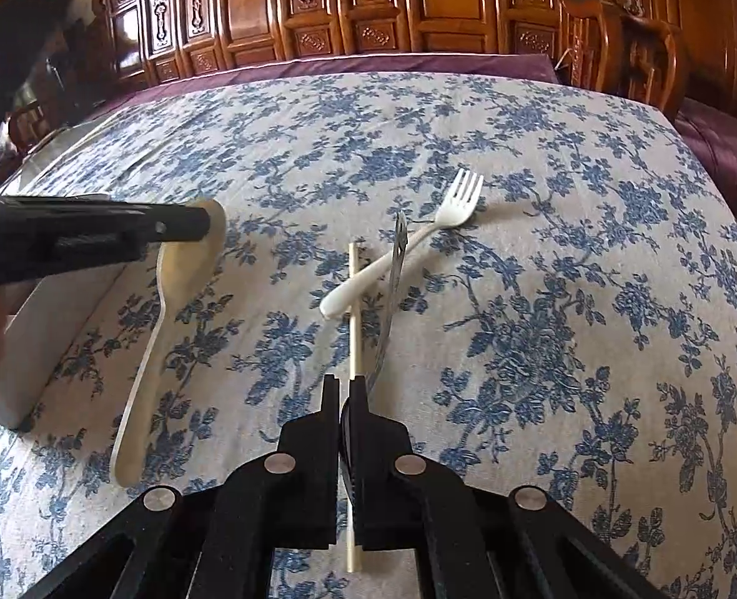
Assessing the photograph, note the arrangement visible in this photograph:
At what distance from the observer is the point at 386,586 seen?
0.413 ft

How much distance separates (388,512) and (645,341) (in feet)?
0.64

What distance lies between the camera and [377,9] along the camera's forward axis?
3.107 ft

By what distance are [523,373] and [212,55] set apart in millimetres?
1565

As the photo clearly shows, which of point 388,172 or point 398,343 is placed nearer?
point 398,343

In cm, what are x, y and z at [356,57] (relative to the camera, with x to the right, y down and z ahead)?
(-2.4, -72.3, 99.1)

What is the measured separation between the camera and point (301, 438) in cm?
9.2

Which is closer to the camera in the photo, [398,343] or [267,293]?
[398,343]

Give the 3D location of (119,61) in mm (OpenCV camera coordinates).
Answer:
(-1189, -1163, 1310)

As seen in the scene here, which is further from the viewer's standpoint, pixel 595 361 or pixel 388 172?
pixel 388 172

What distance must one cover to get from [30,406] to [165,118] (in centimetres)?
54.2

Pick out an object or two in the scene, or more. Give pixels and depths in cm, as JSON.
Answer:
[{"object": "metal fork", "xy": [393, 297], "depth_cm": 22.7}, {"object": "white fork", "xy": [370, 274], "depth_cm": 22.9}]

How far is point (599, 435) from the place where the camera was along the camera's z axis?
6.09 inches

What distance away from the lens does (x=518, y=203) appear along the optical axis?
273mm

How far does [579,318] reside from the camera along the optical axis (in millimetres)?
201

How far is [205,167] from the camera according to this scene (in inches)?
14.92

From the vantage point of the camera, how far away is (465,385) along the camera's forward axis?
18.5 cm

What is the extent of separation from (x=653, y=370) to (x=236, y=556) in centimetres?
21.8
